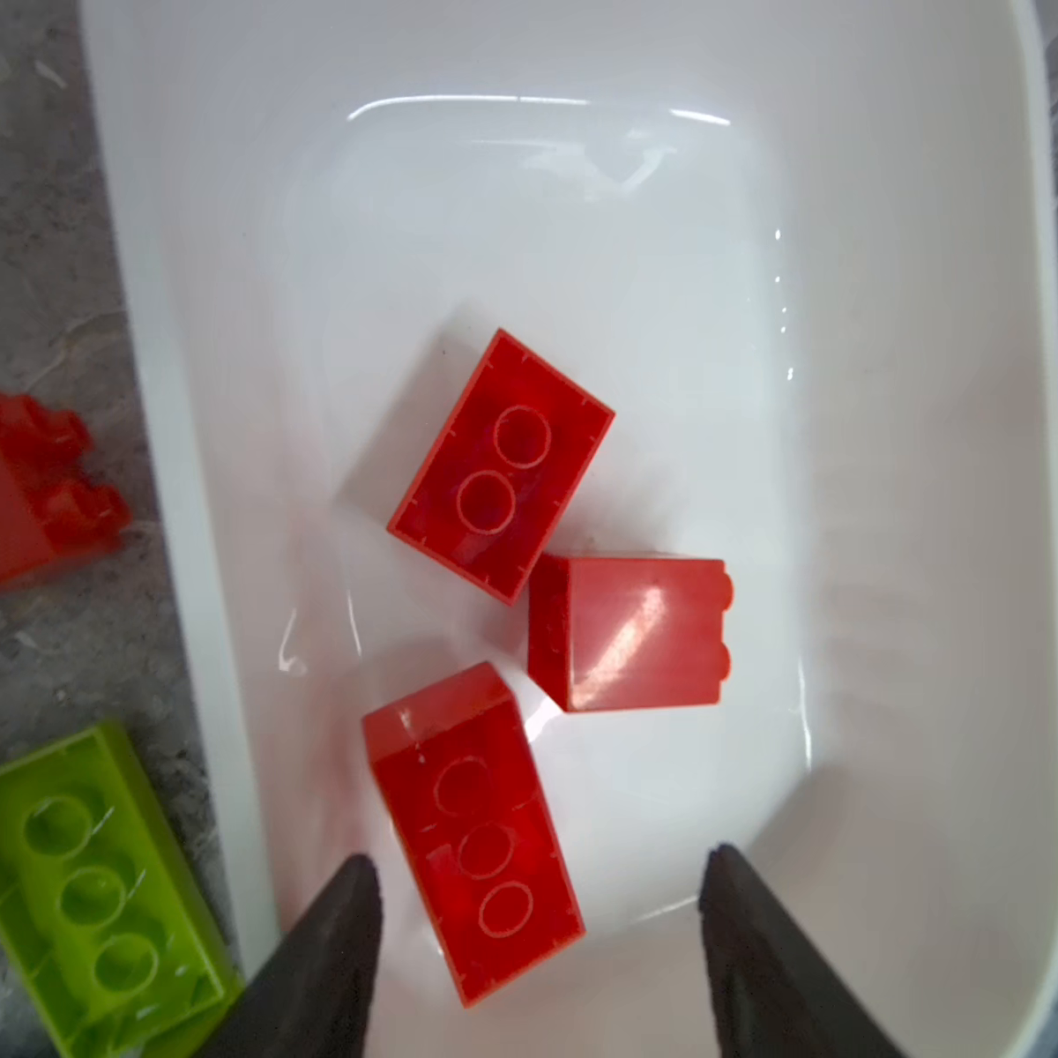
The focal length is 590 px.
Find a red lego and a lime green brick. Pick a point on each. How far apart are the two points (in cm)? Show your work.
Red lego: at (447, 740), depth ≈ 12.5 cm
Lime green brick: at (59, 835), depth ≈ 12.6 cm
Gap in the image plane ≈ 8.5 cm
Depth gap = 12.6 - 12.5 = 0.1 cm
Straight-line distance = √(gap in the image plane² + depth gap²) = √(8.5² + 0.1²) = 8.5 cm
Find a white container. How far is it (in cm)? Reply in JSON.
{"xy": [735, 200], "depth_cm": 16.6}
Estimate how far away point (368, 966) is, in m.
0.087
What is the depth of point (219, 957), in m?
0.136
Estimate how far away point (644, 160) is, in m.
0.159
